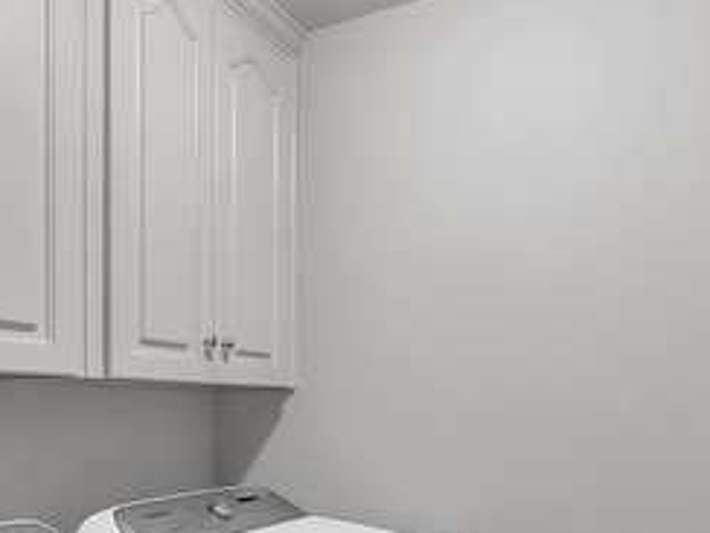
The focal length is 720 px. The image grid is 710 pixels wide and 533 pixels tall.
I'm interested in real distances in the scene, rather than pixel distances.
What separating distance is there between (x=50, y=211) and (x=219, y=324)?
54cm

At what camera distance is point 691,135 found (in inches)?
67.4

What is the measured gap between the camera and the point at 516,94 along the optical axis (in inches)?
76.5

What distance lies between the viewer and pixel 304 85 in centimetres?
229

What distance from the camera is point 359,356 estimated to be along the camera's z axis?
2050 mm

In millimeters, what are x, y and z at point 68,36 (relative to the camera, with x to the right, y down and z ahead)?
(-556, -429, 1507)

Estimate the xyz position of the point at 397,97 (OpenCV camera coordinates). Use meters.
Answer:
(0.12, -0.45, 2.12)

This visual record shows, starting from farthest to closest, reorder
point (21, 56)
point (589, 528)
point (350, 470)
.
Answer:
point (350, 470), point (589, 528), point (21, 56)

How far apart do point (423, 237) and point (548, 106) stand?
452 mm

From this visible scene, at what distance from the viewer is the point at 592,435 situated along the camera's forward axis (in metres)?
1.70

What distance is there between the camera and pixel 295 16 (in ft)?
7.33

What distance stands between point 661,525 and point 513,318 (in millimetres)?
609

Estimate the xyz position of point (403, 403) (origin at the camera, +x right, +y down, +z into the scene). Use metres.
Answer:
(0.13, 0.39, 1.95)

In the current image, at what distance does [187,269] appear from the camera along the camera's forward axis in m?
1.75

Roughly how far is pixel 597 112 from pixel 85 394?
1.47m

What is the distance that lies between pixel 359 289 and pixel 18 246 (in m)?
0.97

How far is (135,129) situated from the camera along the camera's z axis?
164 centimetres

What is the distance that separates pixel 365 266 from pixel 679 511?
103 cm

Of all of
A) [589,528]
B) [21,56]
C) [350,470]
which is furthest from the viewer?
[350,470]

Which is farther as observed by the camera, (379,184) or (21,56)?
(379,184)

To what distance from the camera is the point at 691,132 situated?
5.62 ft

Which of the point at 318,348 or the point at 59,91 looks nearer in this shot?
the point at 59,91
